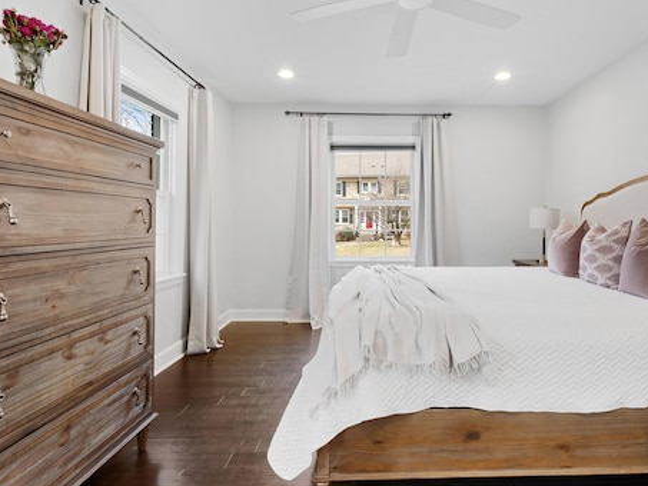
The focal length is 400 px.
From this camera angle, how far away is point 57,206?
1.51m

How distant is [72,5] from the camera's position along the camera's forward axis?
2348 mm

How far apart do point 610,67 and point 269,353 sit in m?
3.80

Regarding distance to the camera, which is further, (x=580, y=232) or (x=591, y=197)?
(x=591, y=197)

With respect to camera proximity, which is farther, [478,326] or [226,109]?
[226,109]

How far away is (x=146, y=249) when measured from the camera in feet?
6.83

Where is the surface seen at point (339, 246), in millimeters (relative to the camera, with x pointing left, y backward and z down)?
(-224, -5018, 35)

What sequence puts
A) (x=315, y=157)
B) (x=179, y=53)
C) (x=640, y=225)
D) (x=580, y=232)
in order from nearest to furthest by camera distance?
(x=640, y=225), (x=580, y=232), (x=179, y=53), (x=315, y=157)

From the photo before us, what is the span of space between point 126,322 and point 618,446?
211cm

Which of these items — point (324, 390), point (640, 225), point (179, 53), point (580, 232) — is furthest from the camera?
point (179, 53)

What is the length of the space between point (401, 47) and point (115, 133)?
5.76 ft

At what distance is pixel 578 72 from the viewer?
3309 mm

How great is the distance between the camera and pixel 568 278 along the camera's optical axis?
2.73 meters

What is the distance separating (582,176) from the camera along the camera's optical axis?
3.61m

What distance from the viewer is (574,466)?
1.51 m

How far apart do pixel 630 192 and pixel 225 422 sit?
315 cm

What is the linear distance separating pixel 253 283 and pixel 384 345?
135 inches

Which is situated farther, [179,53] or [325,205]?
[325,205]

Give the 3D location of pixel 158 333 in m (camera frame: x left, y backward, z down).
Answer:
(1.26, -3.39, 0.69)

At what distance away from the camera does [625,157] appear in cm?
293

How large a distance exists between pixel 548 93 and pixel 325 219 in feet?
9.07

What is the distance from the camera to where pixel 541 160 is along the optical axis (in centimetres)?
438

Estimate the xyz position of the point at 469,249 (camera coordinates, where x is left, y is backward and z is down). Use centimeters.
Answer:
(-172, -454, 7)
